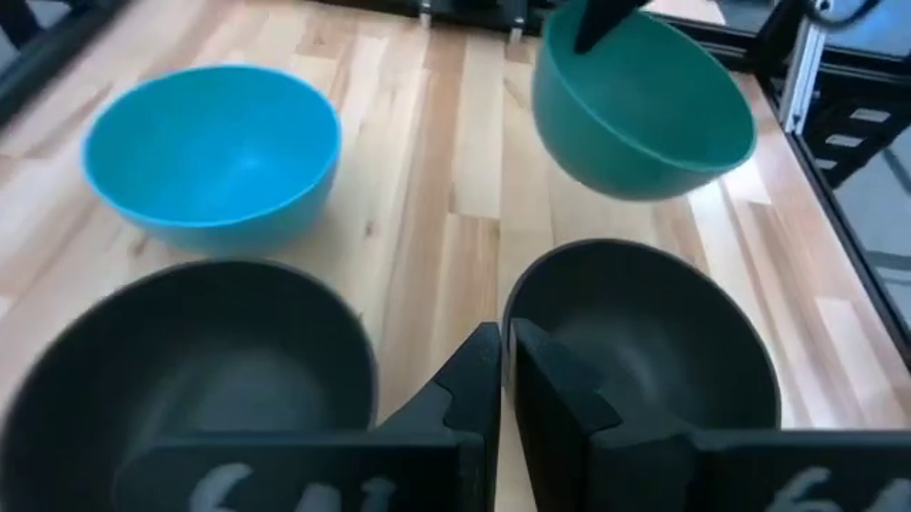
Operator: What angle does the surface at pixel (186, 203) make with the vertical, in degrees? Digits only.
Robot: 58
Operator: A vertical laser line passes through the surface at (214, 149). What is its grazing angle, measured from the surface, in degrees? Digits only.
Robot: 38
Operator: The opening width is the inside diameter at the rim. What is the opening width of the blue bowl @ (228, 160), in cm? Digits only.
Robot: 14.2
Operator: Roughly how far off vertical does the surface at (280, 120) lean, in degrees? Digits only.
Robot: 31
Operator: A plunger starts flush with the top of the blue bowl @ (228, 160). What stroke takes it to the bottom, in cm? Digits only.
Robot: 6.4
